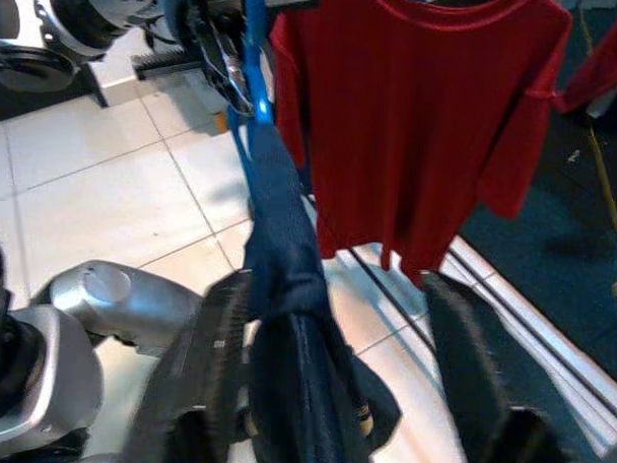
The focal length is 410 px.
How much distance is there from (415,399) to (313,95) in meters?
0.625

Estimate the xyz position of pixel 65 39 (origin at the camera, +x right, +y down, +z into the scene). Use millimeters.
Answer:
(-183, -145, 300)

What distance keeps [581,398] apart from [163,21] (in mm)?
993

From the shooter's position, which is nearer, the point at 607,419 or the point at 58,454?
the point at 58,454

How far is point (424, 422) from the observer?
0.810 metres

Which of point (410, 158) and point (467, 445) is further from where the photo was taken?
point (410, 158)

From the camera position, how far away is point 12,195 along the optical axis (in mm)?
1273

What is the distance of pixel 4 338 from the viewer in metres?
0.300

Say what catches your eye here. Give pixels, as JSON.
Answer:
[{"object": "navy shirt", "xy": [283, 294]}]

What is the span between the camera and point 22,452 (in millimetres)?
332

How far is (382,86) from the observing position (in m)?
0.573

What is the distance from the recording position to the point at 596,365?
0.884 m

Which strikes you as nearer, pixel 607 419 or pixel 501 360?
pixel 501 360

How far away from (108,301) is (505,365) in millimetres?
451

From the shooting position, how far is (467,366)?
3.28 inches

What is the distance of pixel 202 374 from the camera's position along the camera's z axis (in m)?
0.075

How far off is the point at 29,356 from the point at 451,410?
35.2 centimetres

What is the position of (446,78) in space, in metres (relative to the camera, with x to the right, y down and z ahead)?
(0.173, -0.194, 0.514)
